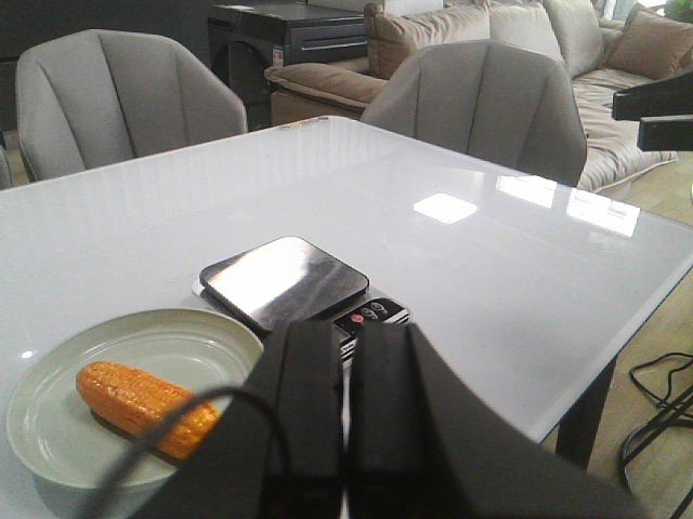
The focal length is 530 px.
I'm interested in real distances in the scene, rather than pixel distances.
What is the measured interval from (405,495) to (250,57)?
7.665ft

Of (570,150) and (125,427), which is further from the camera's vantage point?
(570,150)

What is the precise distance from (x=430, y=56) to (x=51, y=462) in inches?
42.04

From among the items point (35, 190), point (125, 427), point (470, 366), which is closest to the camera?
point (125, 427)

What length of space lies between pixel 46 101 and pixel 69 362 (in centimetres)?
78.8

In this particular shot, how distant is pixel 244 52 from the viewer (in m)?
2.265

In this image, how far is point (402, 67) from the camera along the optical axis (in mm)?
1224

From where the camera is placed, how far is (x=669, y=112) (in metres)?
0.379

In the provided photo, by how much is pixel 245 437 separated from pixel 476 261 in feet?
2.062

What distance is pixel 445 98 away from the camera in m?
1.224

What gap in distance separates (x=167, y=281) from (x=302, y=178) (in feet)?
1.131

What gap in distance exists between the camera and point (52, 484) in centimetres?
37.6

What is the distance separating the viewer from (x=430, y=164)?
3.179 feet

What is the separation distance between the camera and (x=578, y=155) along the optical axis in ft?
3.707

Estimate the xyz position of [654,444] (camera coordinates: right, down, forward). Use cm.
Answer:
(84.5, 57.7, 147.1)

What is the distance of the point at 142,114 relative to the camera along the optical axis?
4.017ft

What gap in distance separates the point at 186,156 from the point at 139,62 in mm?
387

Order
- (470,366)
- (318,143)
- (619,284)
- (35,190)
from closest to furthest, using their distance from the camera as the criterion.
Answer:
(470,366) → (619,284) → (35,190) → (318,143)

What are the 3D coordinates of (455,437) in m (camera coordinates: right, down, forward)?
(0.014, 0.027, 0.072)

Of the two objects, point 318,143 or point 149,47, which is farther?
point 149,47

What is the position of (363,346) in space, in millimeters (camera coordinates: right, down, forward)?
(3, 22, 103)

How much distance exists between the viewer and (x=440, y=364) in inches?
3.65

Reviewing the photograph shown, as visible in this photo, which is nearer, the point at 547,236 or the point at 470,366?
the point at 470,366
